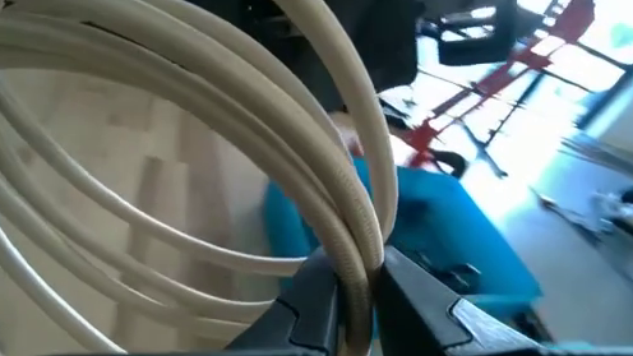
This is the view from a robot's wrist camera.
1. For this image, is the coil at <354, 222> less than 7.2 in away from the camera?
Yes.
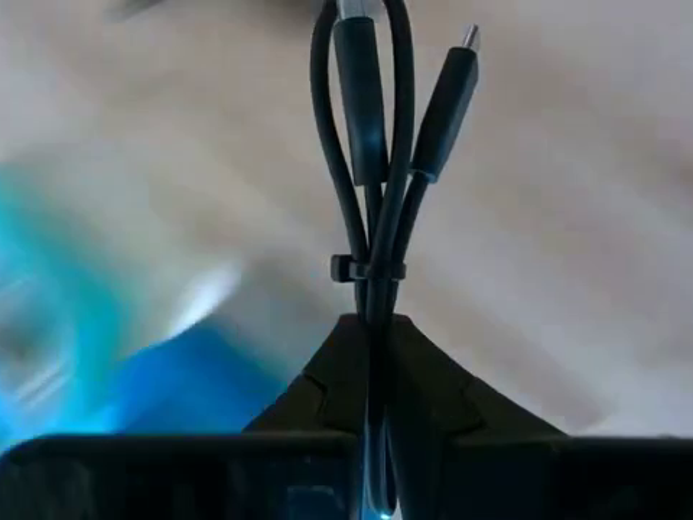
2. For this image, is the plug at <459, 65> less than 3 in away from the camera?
No.
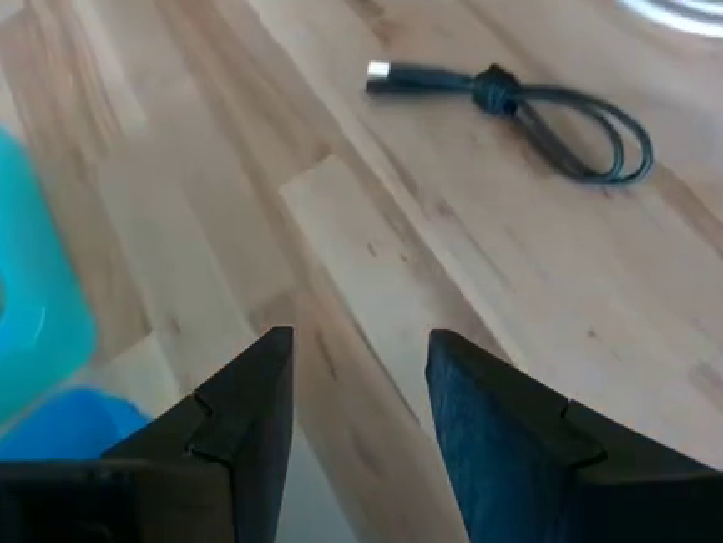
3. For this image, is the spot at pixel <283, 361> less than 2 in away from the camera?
No.
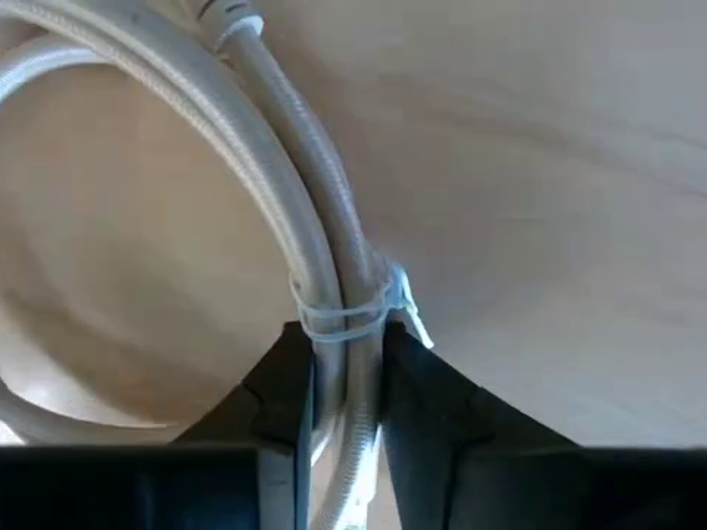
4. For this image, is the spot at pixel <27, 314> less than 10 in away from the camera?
Yes.
